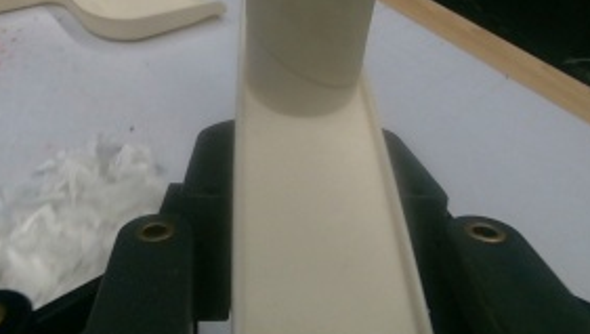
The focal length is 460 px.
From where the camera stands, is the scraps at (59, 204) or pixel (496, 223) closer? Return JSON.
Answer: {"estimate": "pixel (496, 223)"}
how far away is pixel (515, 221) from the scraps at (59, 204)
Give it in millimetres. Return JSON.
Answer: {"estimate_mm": 240}
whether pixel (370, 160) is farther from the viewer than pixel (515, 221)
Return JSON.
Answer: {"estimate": false}
